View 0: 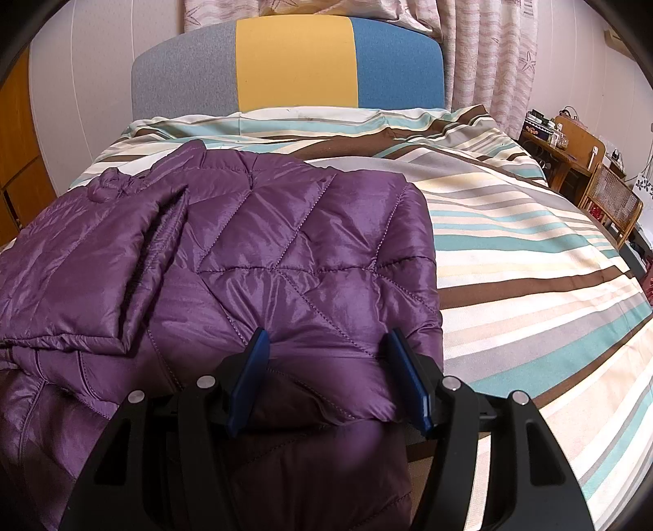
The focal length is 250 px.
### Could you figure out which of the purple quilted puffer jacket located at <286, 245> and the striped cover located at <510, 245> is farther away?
the striped cover

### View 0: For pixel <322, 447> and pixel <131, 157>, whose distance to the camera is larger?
That would be pixel <131, 157>.

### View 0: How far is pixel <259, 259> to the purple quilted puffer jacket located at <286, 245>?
Somewhere around 17 mm.

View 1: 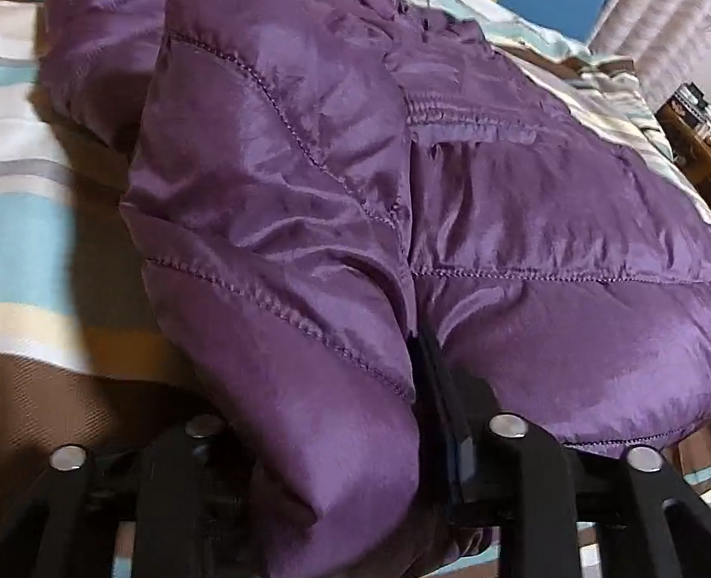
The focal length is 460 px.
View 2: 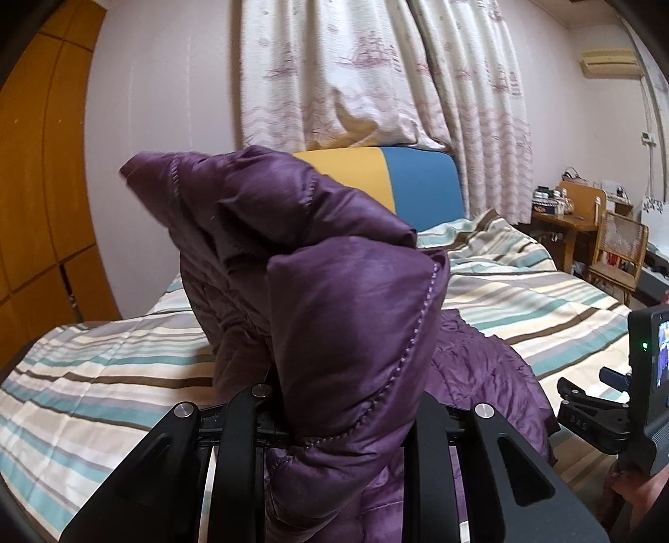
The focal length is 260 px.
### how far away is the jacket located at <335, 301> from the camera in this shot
About 65 mm.

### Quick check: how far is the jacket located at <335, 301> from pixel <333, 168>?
My estimate is 997 mm.

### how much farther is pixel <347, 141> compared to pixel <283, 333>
My estimate is 973 mm.

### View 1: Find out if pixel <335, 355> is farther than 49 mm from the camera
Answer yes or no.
Yes

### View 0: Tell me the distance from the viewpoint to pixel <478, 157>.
Roughly 553 mm.

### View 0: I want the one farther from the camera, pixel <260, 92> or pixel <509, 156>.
Pixel <260, 92> is further.

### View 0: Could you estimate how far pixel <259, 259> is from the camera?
Pixel <259, 259> sits about 135 mm away.

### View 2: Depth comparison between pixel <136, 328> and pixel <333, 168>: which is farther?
I think pixel <333, 168>.

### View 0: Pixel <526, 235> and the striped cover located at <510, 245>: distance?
My estimate is 42 mm.

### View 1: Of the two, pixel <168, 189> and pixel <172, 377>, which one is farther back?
Pixel <172, 377> is further.

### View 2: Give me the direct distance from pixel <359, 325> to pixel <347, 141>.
About 1162 mm.

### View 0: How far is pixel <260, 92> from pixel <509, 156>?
My estimate is 750 mm.

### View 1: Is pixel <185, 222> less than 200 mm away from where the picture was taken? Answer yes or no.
Yes

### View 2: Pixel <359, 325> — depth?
64 mm.

